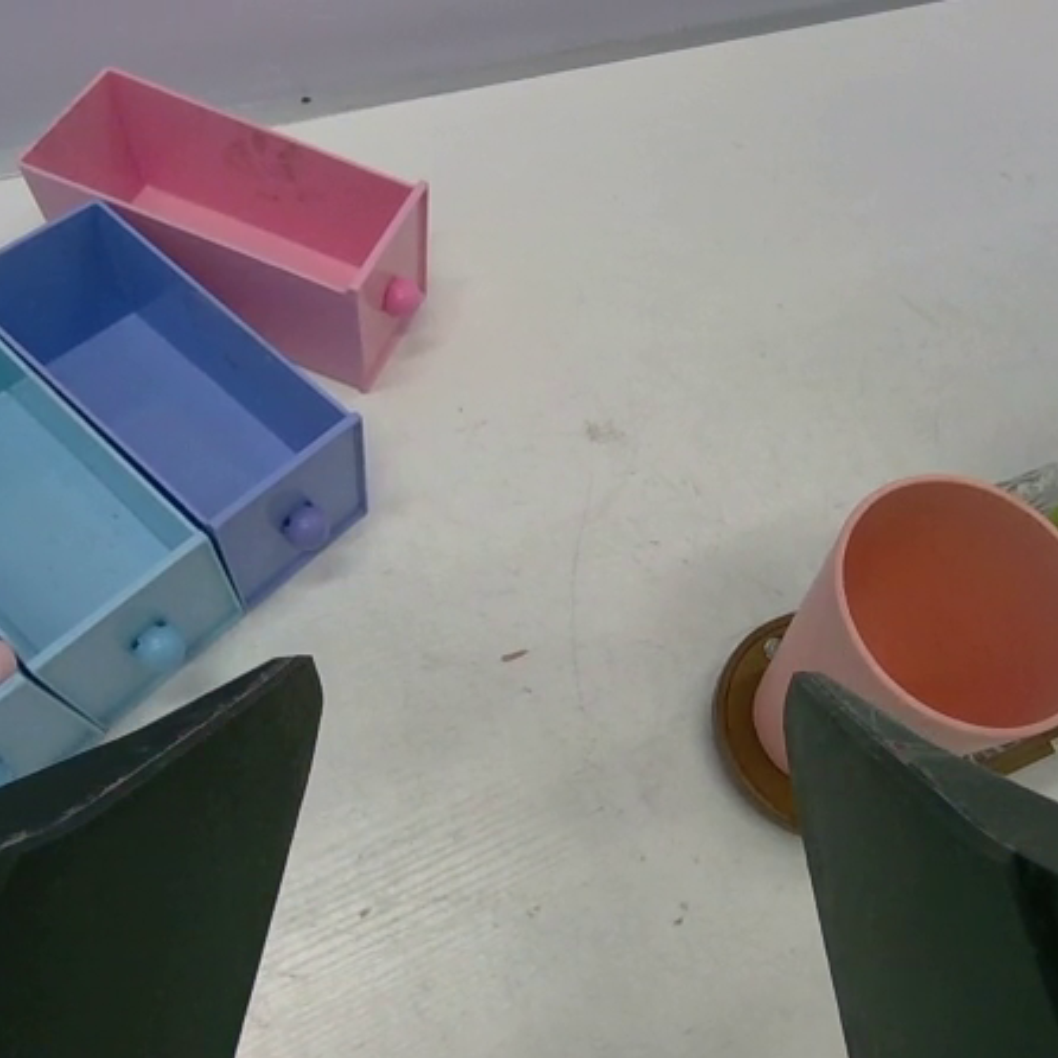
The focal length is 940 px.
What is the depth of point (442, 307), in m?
0.497
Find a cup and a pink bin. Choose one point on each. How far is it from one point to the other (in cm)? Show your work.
Cup: pixel (950, 610), depth ≈ 34.7 cm
Pink bin: pixel (307, 238), depth ≈ 48.7 cm
Gap in the image plane ≈ 33.9 cm
Depth gap = 48.7 - 34.7 = 14.0 cm
Straight-line distance = √(gap in the image plane² + depth gap²) = √(33.9² + 14.0²) = 36.7 cm
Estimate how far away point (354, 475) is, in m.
0.404
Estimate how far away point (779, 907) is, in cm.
38.5
